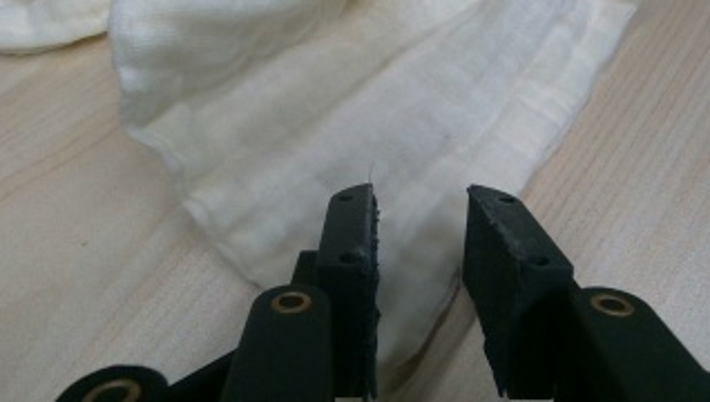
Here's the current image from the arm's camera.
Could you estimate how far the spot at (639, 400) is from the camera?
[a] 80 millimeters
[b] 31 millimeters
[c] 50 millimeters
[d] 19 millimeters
[c]
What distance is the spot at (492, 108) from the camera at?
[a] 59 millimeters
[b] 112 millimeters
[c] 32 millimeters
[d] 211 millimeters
[b]
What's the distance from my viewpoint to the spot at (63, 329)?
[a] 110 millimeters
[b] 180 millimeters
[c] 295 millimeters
[a]
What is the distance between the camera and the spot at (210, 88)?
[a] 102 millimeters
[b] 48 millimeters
[a]
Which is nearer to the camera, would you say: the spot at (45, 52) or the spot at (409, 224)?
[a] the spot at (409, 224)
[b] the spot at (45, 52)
[a]
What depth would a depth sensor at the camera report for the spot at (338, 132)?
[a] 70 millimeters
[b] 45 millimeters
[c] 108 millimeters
[c]
